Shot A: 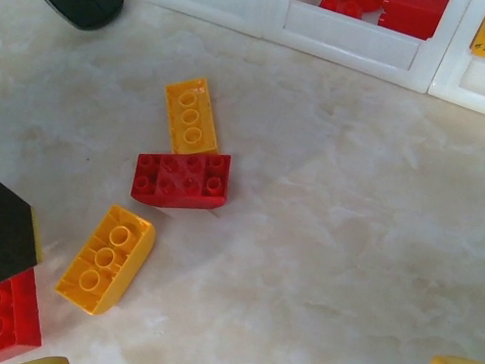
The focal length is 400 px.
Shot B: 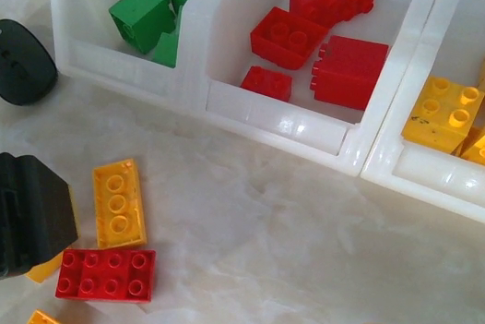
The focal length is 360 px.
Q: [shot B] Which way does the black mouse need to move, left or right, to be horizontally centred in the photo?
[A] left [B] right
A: B
